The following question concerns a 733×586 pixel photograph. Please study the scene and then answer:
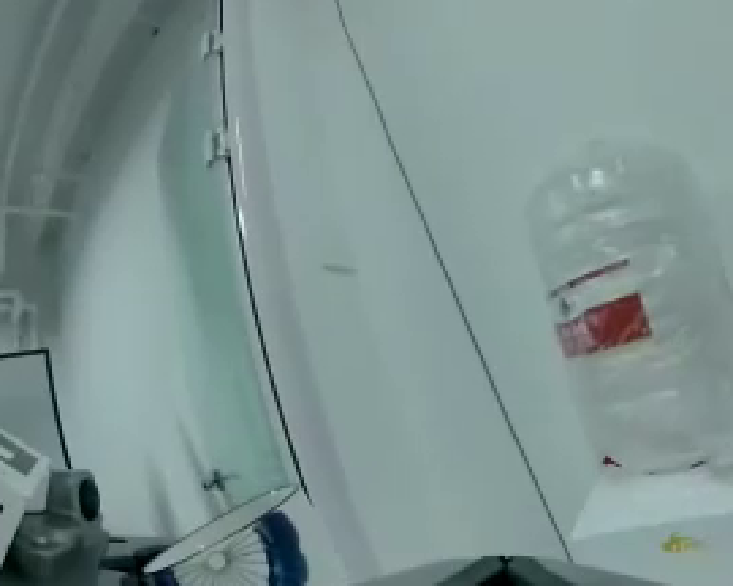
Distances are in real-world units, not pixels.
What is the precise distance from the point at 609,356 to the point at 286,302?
60.6 centimetres

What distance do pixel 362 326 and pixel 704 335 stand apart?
0.697 meters

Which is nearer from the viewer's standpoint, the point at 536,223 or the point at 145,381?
the point at 536,223

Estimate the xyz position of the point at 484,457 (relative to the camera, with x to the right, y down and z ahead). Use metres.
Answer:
(0.224, 0.333, 0.765)

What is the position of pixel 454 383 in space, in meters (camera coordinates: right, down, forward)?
(0.173, 0.185, 0.812)

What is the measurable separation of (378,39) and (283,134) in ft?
1.078

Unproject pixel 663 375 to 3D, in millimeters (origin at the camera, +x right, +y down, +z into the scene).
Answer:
(333, 92, 376)

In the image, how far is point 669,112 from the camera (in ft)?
1.823

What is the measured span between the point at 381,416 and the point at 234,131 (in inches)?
26.75

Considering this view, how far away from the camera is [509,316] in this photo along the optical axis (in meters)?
0.736

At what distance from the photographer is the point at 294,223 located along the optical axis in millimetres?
914

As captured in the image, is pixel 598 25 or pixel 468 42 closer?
pixel 598 25

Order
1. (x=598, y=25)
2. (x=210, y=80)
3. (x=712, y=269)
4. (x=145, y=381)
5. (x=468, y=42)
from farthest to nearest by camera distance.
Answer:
(x=145, y=381) > (x=210, y=80) > (x=468, y=42) > (x=598, y=25) > (x=712, y=269)

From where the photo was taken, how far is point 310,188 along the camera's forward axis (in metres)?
0.979

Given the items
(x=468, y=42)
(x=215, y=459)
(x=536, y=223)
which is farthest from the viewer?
(x=215, y=459)

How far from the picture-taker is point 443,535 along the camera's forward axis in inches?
32.64

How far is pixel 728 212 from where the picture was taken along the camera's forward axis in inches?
19.29

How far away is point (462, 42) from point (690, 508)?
37.80 inches

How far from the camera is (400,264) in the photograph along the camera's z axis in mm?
904

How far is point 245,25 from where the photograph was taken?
3.273 ft

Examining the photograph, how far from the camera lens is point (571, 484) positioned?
0.643m

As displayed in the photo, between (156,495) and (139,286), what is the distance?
927mm

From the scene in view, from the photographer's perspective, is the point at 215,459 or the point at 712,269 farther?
the point at 215,459
